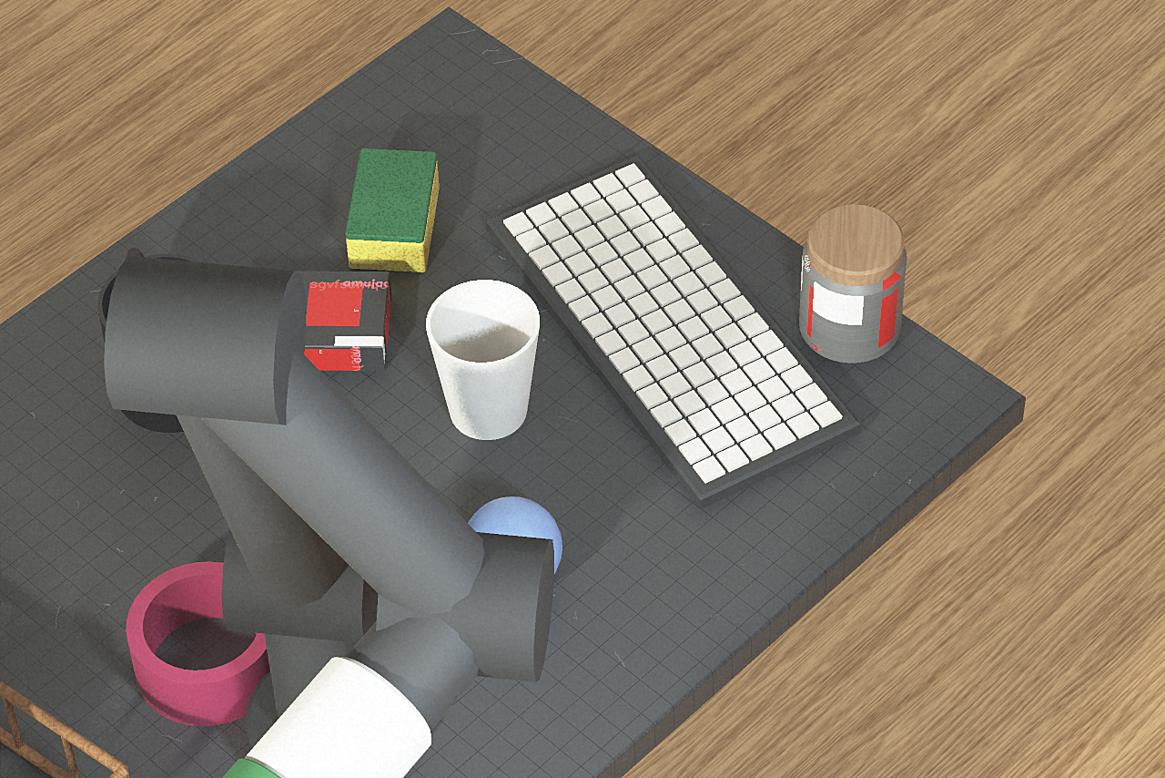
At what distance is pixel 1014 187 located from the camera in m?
3.300

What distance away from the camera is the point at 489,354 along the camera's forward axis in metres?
2.245

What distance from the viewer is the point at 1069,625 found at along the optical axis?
294.6 centimetres

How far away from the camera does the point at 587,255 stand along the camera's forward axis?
91.41 inches

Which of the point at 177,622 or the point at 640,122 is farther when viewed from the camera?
the point at 640,122

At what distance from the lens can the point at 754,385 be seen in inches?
88.20

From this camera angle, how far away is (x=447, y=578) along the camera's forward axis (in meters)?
1.684

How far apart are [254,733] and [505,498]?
0.759ft

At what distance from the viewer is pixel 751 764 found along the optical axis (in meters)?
2.856

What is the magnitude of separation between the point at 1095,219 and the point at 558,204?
3.501ft

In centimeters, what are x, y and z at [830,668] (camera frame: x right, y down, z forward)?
(22.6, 25.4, 292.1)

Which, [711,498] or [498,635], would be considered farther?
[711,498]

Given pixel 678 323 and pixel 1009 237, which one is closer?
pixel 678 323

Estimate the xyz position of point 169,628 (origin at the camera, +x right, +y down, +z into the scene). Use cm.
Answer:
(-27.4, 15.8, 212.7)

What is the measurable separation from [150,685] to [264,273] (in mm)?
555

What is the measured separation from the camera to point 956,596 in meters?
2.970

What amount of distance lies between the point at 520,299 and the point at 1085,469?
1.021 meters

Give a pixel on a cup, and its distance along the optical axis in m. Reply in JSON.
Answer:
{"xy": [484, 355], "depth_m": 2.245}

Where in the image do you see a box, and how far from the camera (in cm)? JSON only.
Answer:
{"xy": [347, 319], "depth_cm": 227.0}
